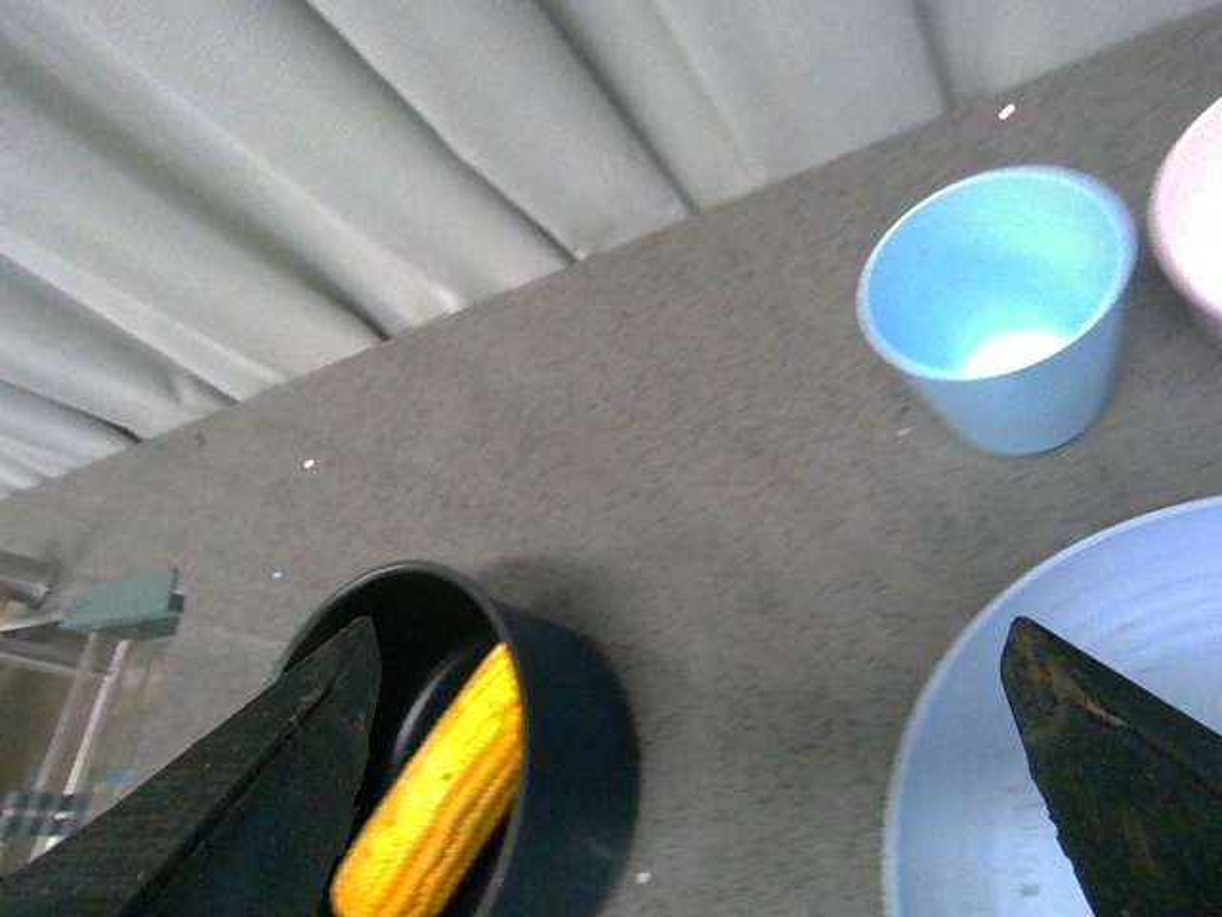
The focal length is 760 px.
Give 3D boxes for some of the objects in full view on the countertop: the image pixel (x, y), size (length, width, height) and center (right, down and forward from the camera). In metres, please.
- blue plastic cup: [997, 298]; [0.074, 0.074, 0.085]; [0.139, -0.042, 0.264] m

